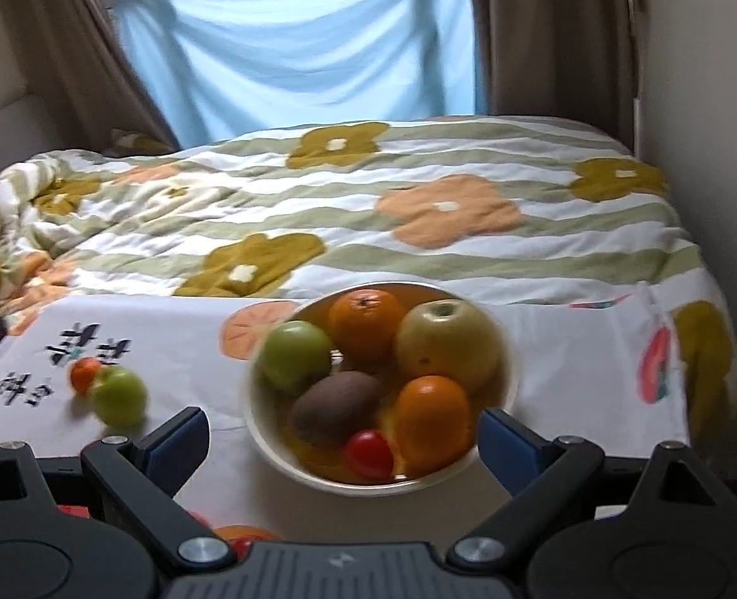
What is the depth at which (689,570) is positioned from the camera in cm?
4.5

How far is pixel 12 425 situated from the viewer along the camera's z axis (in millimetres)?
364

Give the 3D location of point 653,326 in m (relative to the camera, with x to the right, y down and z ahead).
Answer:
(0.230, 0.021, 0.329)

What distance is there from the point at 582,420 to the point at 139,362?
39.5cm

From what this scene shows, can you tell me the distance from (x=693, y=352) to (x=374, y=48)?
1378 millimetres

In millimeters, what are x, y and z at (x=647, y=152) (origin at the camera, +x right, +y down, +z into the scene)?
(844, -439, 1188)

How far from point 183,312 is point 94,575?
45.8 centimetres

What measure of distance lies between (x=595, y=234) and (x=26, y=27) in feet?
6.726

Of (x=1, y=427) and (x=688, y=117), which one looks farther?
(x=688, y=117)

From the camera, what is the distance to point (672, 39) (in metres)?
0.866

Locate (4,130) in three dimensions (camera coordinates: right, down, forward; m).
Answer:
(-1.309, -0.624, 1.248)

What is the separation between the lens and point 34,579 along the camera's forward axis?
1.58 inches

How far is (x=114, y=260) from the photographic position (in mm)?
1001

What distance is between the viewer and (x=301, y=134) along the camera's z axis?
132.1 centimetres

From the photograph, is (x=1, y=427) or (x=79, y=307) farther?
(x=79, y=307)

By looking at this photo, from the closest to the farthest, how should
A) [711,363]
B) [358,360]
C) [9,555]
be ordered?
[9,555], [358,360], [711,363]

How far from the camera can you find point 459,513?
26.9 centimetres

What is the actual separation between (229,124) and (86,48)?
0.681 m

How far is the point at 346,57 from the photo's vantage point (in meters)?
1.481

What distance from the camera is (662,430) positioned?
25.0cm

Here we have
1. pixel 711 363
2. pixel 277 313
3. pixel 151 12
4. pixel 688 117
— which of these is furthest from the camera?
pixel 151 12

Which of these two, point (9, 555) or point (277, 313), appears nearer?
point (9, 555)

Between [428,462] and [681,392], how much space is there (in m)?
0.177
